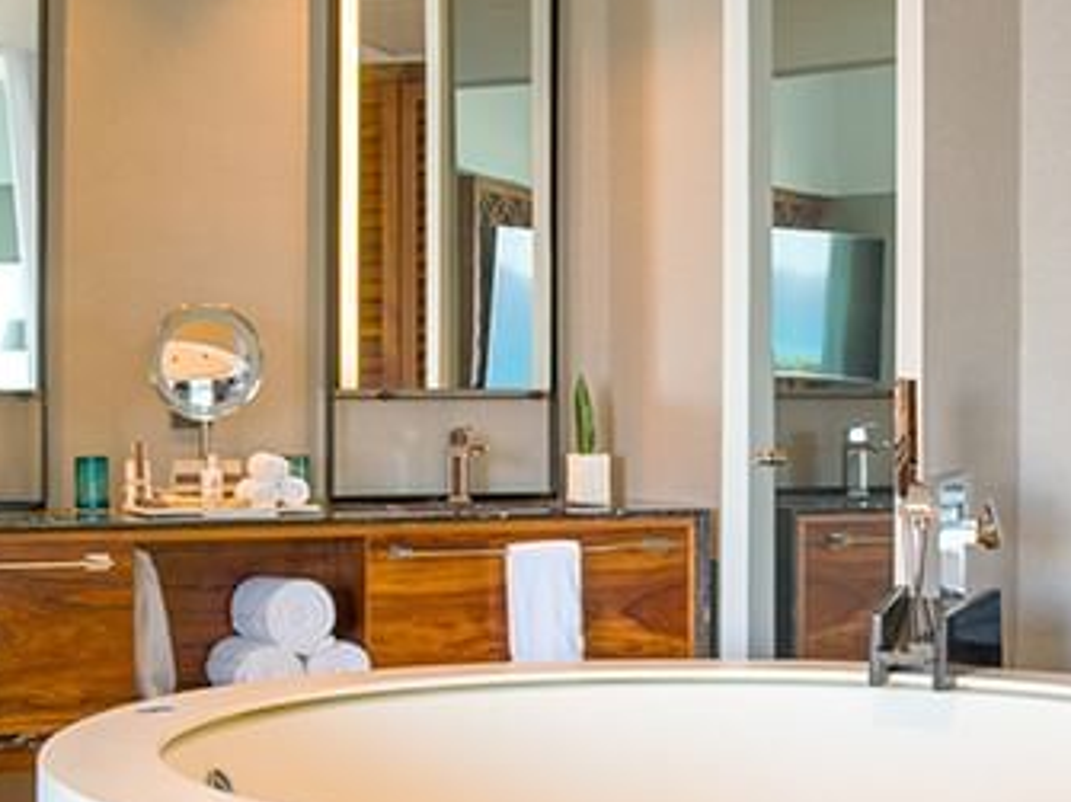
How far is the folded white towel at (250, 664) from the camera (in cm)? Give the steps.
Opposite edges: (206, 672), (304, 660)
Real size ≈ 19.1 cm
Size in the image = √((304 − 206)² + (672 − 660)²) = 99 px
Focal length ≈ 2300 px
Distance = focal length × real size / size in the image = 2300 × 19.1 / 99 = 443.7 cm
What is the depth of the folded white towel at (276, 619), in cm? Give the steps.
Opposite edges: (229, 614), (337, 614)
Real size ≈ 20.9 cm
Size in the image = 337 − 229 = 108 px
Distance = focal length × real size / size in the image = 2300 × 20.9 / 108 = 445.1 cm
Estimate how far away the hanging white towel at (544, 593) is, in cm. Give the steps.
Opposite edges: (542, 540), (546, 663)
Real size ≈ 24.1 cm
Size in the image = √((546 − 542)² + (663 − 540)²) = 123 px
Distance = focal length × real size / size in the image = 2300 × 24.1 / 123 = 450.7 cm
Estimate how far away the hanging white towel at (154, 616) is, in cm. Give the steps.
Opposite edges: (147, 550), (158, 699)
Real size ≈ 27.9 cm
Size in the image = √((158 − 147)² + (699 − 550)²) = 149 px
Distance = focal length × real size / size in the image = 2300 × 27.9 / 149 = 430.7 cm
